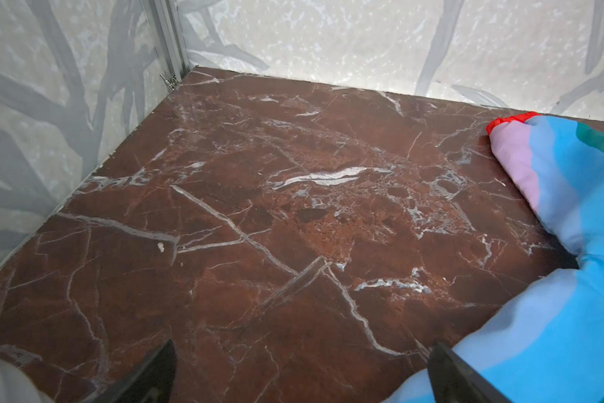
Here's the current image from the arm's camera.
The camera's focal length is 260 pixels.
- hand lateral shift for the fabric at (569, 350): 160 millimetres right.
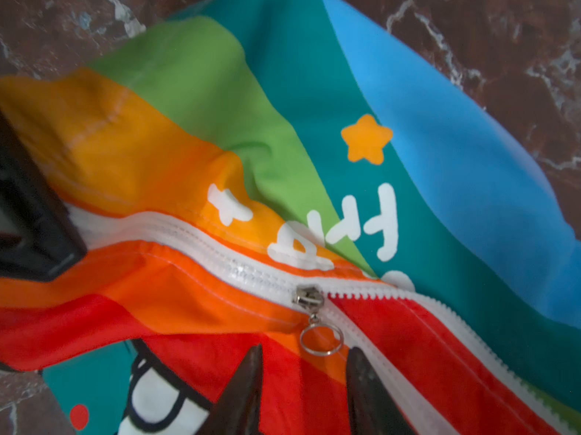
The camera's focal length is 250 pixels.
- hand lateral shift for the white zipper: 18 millimetres left.
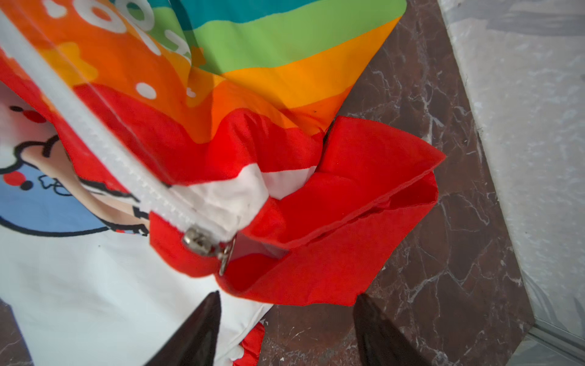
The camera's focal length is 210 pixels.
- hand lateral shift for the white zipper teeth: 60 millimetres left.
